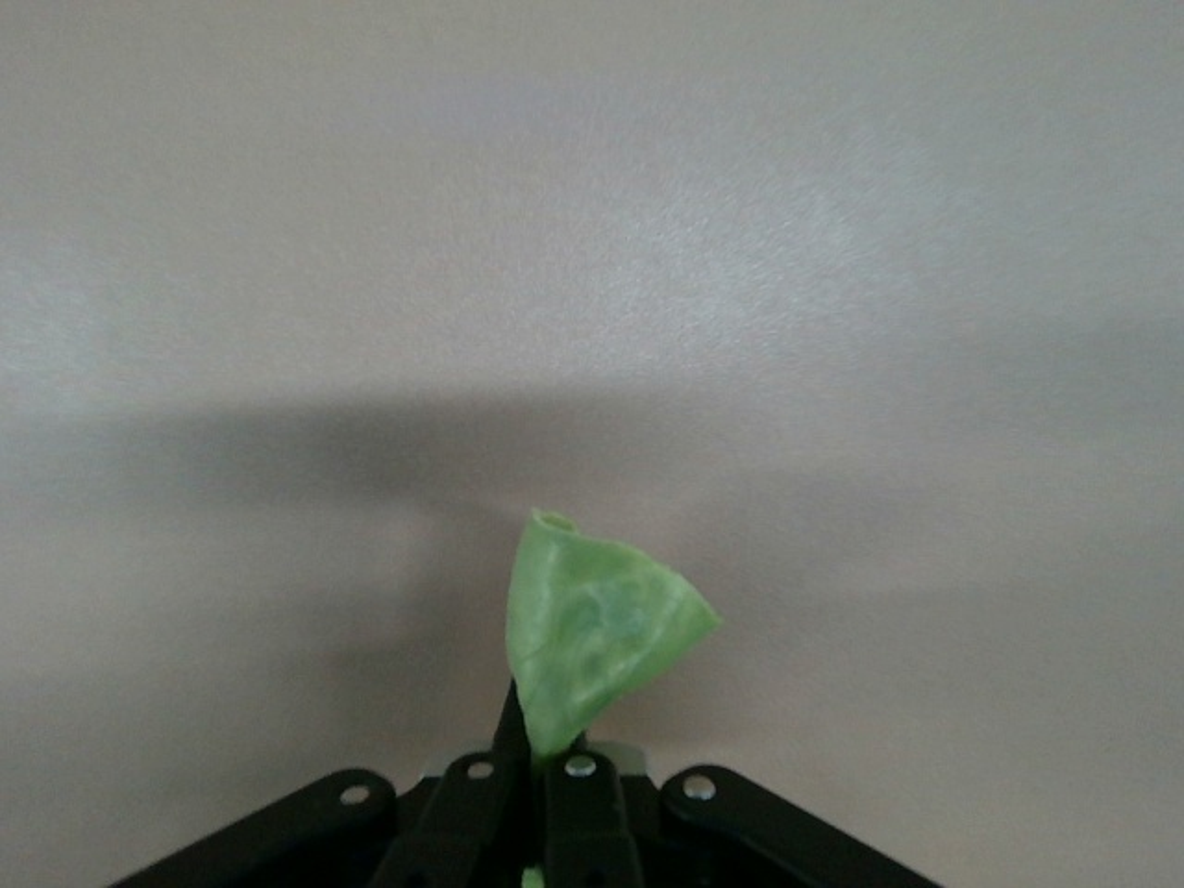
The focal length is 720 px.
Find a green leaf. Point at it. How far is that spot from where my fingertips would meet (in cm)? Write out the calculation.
Where the fingertips would meet: at (549, 707), depth ≈ 16.4 cm
Green leaf: at (602, 618), depth ≈ 13.1 cm
Forward = object depth - fingertip depth = 13.1 - 16.4 = -3.3 cm
Right of the fingertips ≈ 1.2 cm
Down from the fingertips ≈ -2.8 cm
Straight-line distance = sqrt(forward^2 + right^2 + down^2) = sqrt((-3.3)^2 + 1.2^2 + (-2.8)^2) = 4.5 cm
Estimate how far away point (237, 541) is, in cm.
18.9
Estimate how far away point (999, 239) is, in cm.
18.3
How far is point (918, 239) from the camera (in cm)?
18.2
